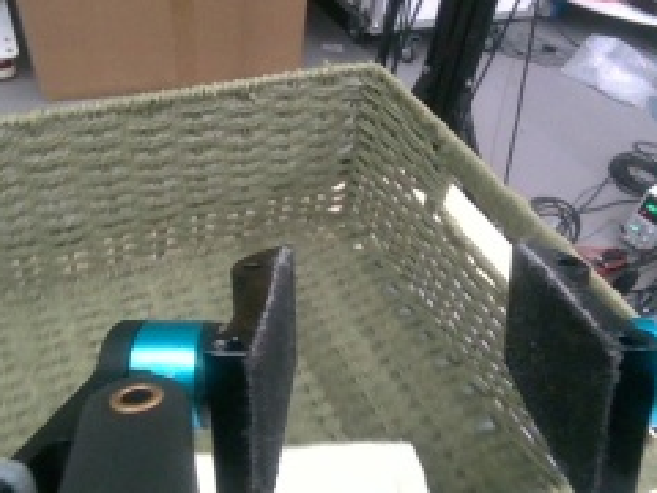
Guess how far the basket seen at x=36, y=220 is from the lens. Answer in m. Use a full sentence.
Measured from the camera, the basket seen at x=36, y=220 is 0.322m away.
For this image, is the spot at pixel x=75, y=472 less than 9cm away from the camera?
yes
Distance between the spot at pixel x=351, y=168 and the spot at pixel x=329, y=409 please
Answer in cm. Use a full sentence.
Measured point to point, the spot at pixel x=351, y=168 and the spot at pixel x=329, y=409 are 16.3cm apart.
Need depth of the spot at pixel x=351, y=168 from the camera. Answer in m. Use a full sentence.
The distance between the lens and the spot at pixel x=351, y=168 is 0.401m.
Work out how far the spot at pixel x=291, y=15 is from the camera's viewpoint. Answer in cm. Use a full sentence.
From the lens, the spot at pixel x=291, y=15 is about 173.7cm away.
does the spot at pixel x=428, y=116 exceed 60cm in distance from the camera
no
